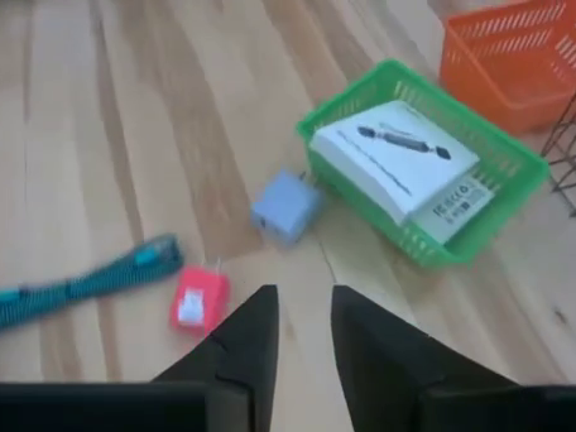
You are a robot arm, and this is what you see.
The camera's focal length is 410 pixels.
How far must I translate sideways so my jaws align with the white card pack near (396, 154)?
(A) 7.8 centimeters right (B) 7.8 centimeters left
(A) 7.8 centimeters right
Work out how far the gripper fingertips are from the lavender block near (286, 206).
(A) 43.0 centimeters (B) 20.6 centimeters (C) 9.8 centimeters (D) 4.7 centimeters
(B) 20.6 centimeters
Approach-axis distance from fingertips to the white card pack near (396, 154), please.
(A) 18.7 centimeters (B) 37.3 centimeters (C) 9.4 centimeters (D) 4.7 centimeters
(A) 18.7 centimeters
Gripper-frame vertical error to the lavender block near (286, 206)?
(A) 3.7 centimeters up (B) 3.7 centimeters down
(B) 3.7 centimeters down
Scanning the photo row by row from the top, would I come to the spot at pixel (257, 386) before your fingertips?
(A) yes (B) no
(B) no
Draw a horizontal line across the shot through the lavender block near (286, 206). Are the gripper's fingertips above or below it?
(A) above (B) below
(B) below
